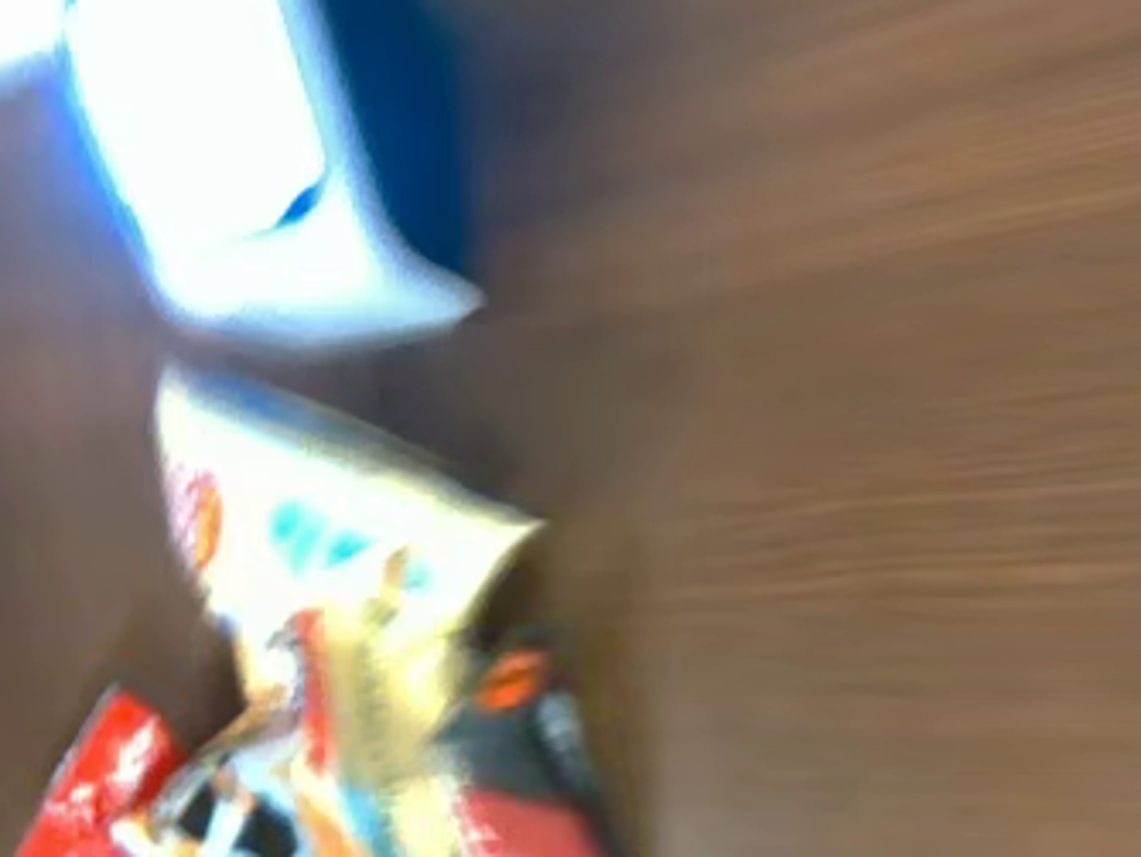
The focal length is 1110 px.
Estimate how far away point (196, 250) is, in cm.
34.4
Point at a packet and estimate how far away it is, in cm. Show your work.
Pixel: (319, 520)
Edges: (163, 477), (480, 596)
Span in the image = √((480 − 163)² + (596 − 477)²) = 339 px
Physical span ≈ 10.5 cm
Depth = focal length × physical span / span in the image = 1110 × 10.5 / 339 = 34.4 cm
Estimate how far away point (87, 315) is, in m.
0.469
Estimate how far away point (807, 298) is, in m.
0.328
